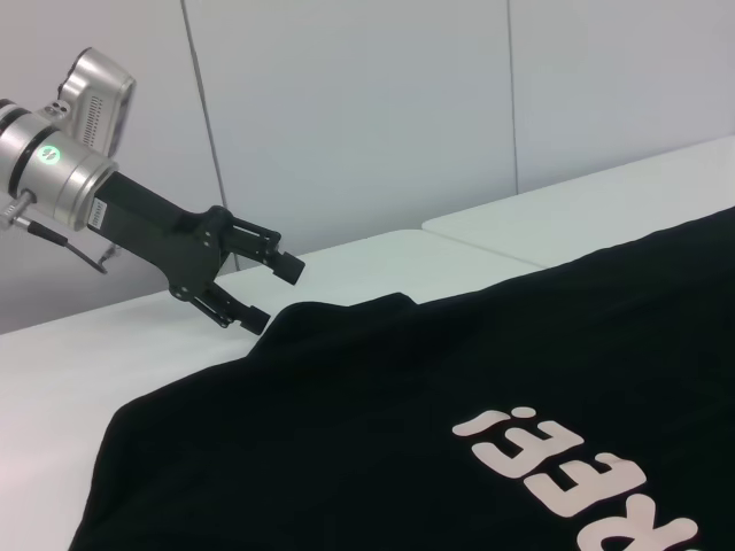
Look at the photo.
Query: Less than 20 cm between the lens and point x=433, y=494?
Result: No
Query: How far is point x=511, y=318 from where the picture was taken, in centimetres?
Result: 53.8 cm
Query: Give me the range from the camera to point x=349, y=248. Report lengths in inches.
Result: 31.5 in
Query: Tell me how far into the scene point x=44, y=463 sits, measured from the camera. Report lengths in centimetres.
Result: 43.7 cm
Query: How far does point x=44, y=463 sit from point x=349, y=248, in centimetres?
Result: 43.0 cm
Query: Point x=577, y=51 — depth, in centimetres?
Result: 94.8 cm
